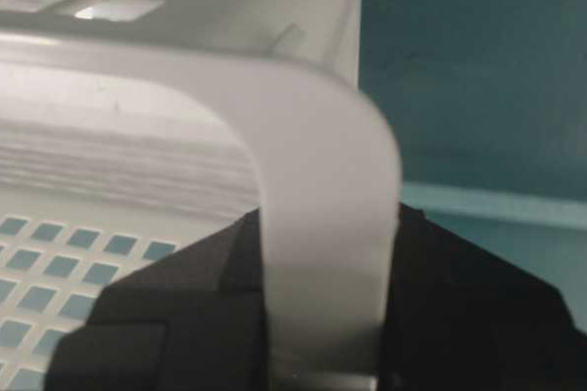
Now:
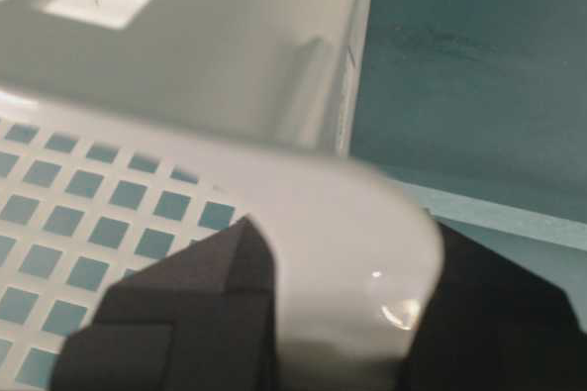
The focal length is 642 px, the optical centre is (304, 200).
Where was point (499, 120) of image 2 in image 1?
[484, 119]
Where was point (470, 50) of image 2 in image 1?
[450, 63]
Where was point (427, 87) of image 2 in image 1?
[420, 99]
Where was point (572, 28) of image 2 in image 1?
[530, 34]
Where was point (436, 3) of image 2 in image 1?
[416, 28]
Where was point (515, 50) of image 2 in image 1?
[487, 59]
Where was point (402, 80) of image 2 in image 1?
[398, 96]
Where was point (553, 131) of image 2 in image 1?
[532, 123]
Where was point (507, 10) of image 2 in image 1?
[474, 26]
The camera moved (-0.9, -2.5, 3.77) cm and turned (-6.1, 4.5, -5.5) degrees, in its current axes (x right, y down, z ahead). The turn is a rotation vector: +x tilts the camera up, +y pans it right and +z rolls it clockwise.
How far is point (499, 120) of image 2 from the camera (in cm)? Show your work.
Match in image 1: (484, 119)
Lens distortion: small
With the camera's turn undone = (484, 119) rotated by (6.1, -4.5, 5.5) degrees = (444, 66)
Shift in x = 444 - 499 = -55 px
Pixels from centre = 444 - 304 = 140 px
Depth = (focal length * move right - pixels from centre * move ahead) / shift = (642 * (-0.9) - 140 * 3.77) / (-55) = (-577.8 - 527.8) / (-55) = -1105.6 / (-55) = 20.1 cm
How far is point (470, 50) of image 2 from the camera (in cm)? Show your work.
Match in image 1: (450, 63)
Lens distortion: small
With the camera's turn undone = (450, 63) rotated by (6.1, -4.5, 5.5) degrees = (417, 5)
Shift in x = 417 - 470 = -53 px
Pixels from centre = 417 - 304 = 113 px
Depth = (focal length * move right - pixels from centre * move ahead) / shift = (642 * (-0.9) - 113 * 3.77) / (-53) = (-577.8 - 426.01) / (-53) = -1003.81 / (-53) = 18.9 cm
